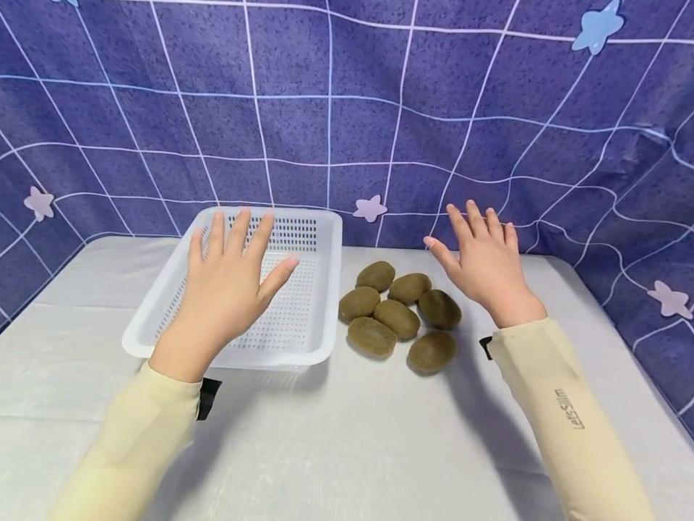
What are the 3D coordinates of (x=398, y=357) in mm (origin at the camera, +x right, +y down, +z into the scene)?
(79, 164, 531)

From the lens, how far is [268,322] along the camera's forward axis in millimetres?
563

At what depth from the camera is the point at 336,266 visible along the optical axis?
546 millimetres

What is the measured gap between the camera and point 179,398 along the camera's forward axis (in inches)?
10.26

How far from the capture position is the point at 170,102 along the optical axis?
1.561 feet

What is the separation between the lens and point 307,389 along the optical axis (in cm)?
48.2

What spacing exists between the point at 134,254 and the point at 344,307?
467 mm

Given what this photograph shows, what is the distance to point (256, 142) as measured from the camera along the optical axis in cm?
53.1

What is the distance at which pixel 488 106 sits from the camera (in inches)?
18.38

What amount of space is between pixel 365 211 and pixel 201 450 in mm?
471

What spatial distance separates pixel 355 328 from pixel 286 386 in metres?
0.13

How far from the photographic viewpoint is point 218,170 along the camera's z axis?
1.894 ft

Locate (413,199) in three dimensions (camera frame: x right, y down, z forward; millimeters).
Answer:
(120, -122, 627)

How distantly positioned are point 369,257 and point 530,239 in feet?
1.05

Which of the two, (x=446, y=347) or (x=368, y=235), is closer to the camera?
(x=446, y=347)

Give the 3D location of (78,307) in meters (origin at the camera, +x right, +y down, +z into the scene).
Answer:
(-0.459, 0.088, 0.570)

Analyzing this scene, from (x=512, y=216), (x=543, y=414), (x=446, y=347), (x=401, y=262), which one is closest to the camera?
(x=543, y=414)

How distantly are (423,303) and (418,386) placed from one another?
14.3 centimetres

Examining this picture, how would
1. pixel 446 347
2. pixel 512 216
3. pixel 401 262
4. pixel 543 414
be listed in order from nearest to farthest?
pixel 543 414
pixel 446 347
pixel 512 216
pixel 401 262

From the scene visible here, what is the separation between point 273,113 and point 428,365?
17.88 inches

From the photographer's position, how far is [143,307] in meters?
0.44

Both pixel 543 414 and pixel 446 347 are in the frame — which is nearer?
pixel 543 414
